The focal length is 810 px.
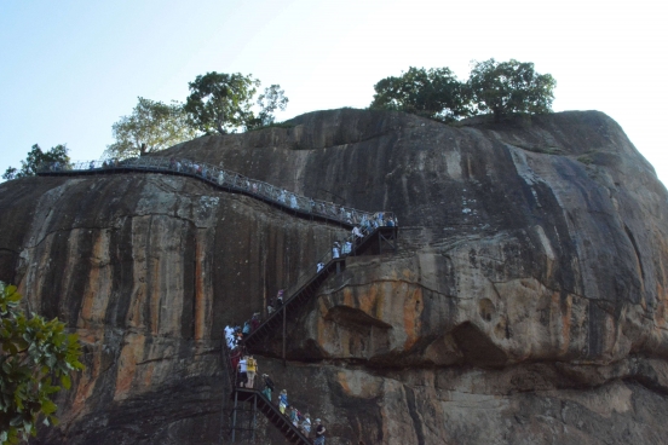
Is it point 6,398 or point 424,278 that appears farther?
point 424,278

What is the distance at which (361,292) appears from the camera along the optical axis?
2872cm

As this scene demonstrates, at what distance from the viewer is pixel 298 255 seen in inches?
1227

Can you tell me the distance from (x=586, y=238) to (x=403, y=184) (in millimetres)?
7658

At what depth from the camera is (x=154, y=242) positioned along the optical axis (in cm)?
3059

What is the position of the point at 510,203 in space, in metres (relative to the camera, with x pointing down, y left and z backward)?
(-0.76, -7.09, -32.92)

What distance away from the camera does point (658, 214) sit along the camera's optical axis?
36220 millimetres

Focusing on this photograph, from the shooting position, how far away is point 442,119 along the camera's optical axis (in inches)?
1786

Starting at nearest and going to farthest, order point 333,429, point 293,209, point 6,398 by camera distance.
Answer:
point 6,398 < point 333,429 < point 293,209

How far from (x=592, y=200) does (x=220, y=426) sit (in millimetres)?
17832

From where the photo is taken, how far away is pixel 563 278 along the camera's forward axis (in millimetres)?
30603

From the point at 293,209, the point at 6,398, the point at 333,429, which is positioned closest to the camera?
the point at 6,398

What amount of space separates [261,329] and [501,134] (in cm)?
1763

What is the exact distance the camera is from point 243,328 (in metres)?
29.1

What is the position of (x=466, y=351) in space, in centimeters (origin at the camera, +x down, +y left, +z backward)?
(476, -489, -3005)

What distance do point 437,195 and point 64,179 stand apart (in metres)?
16.1

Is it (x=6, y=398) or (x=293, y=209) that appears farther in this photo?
(x=293, y=209)

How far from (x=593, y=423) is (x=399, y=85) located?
23.9 m

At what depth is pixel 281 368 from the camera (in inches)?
1131

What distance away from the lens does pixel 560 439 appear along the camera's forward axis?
1160 inches

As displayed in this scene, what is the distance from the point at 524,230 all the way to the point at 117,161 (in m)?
18.3

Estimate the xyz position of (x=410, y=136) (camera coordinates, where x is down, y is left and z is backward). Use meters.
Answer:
(-3.89, -3.45, -36.65)
